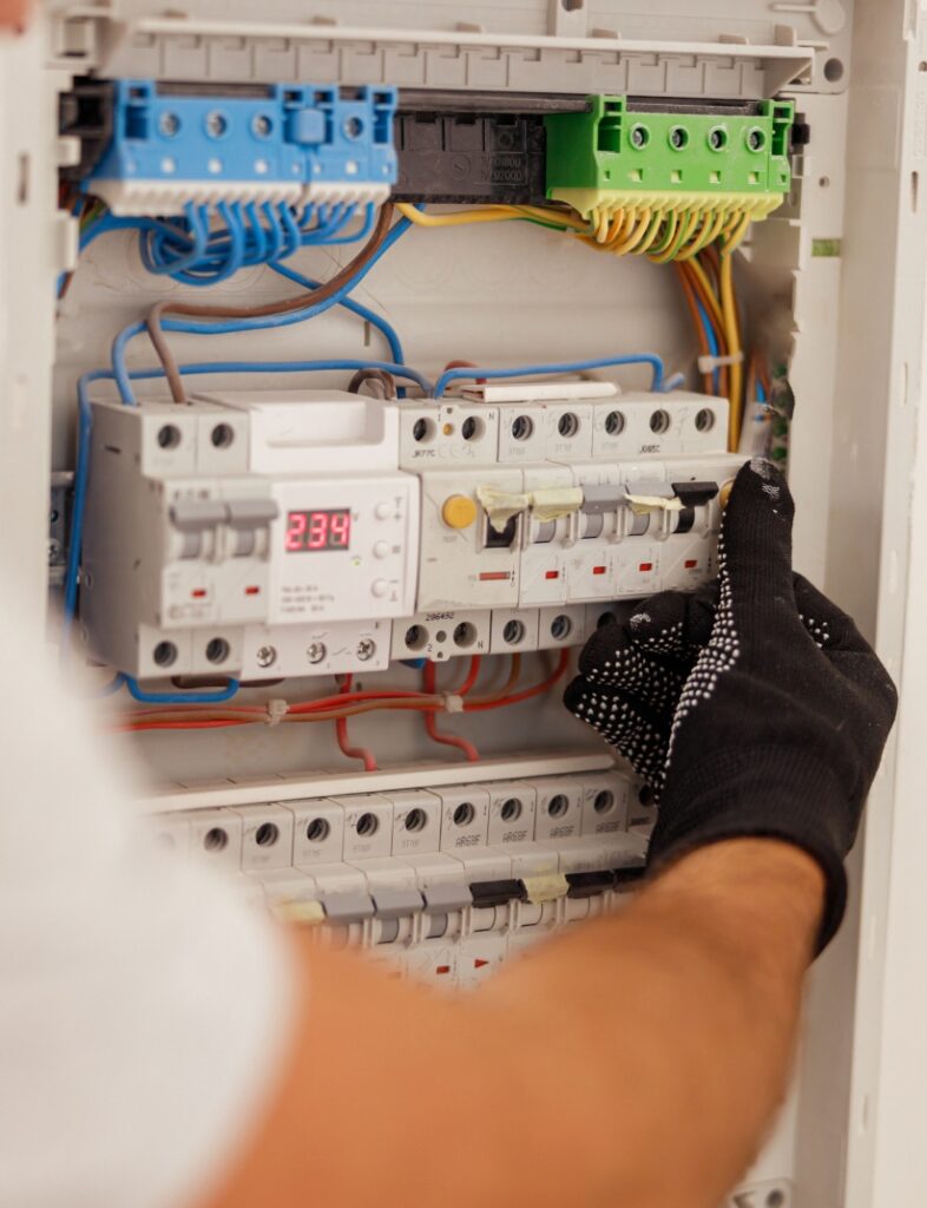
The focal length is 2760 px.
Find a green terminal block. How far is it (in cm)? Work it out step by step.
Position in the image: (668, 159)
Edge pixels: (547, 159), (788, 162)
Size in pixels = sqrt((788 - 547)^2 + (162 - 159)^2) = 241 px
Physical size: about 9.1 cm
Depth = focal length * physical size / size in pixels = 2760 * 9.1 / 241 = 104.2 cm
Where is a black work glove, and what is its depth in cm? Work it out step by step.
Position in the image: (745, 701)
Edge pixels: (742, 468), (822, 947)
Size in pixels = sqrt((822 - 742)^2 + (947 - 468)^2) = 486 px
Physical size: about 18.0 cm
Depth = focal length * physical size / size in pixels = 2760 * 18.0 / 486 = 102.2 cm
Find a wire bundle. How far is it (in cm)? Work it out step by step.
Position in the image: (343, 704)
Edge pixels: (118, 726), (560, 680)
Size in pixels = sqrt((560 - 118)^2 + (726 - 680)^2) = 444 px
Physical size: about 17.2 cm
Depth = focal length * physical size / size in pixels = 2760 * 17.2 / 444 = 106.9 cm
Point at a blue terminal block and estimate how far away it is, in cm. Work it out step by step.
Position in the image: (245, 148)
Edge pixels: (103, 155), (393, 140)
Size in pixels = sqrt((393 - 103)^2 + (155 - 140)^2) = 290 px
Physical size: about 10.0 cm
Depth = focal length * physical size / size in pixels = 2760 * 10.0 / 290 = 95.2 cm
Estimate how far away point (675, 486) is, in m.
1.06
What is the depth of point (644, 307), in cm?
112.5
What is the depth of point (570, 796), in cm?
110.1
